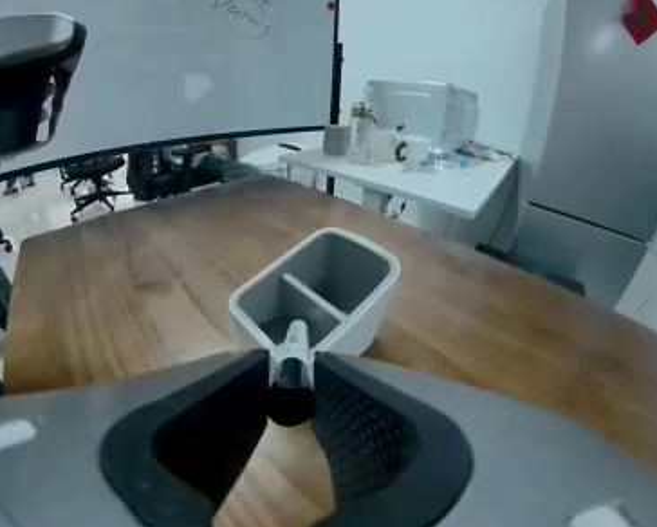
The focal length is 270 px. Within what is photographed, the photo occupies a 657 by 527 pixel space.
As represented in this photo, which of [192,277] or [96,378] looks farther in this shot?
[192,277]

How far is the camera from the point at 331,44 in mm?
779

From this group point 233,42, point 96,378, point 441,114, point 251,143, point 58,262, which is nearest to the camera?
point 96,378

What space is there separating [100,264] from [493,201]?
1577 millimetres

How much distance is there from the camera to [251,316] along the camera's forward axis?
0.791 feet

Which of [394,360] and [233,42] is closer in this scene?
[394,360]

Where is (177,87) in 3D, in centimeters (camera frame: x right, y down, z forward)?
(-38.9, -45.4, 54.5)

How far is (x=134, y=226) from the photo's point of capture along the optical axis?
0.412 meters

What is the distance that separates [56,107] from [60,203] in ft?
11.312

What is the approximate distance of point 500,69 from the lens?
1096mm

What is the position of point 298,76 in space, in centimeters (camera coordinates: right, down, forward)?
(-8.7, -62.1, 76.9)

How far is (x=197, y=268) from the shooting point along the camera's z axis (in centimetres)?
34.0

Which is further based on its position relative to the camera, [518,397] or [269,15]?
[269,15]

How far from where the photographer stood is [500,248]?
1344 millimetres

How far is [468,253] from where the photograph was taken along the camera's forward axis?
427 mm

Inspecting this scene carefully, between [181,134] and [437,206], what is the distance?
679 mm

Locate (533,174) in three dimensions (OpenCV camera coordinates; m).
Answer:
(0.751, -0.292, 0.843)

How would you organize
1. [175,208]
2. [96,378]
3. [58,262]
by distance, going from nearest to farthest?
[96,378] → [58,262] → [175,208]

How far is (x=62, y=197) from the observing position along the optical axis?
221.9 cm

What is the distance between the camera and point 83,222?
0.402m

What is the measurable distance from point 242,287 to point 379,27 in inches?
78.51

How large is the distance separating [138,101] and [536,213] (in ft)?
4.254

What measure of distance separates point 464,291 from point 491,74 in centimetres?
146.3
